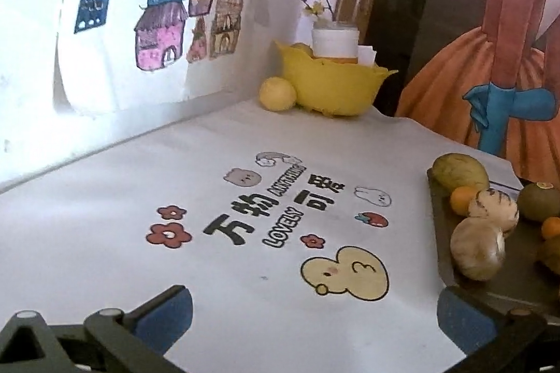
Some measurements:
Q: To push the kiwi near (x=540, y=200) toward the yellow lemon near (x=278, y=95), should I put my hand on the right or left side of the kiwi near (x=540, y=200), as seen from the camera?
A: Right.
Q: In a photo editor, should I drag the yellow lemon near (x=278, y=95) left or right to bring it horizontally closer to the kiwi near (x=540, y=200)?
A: Right.
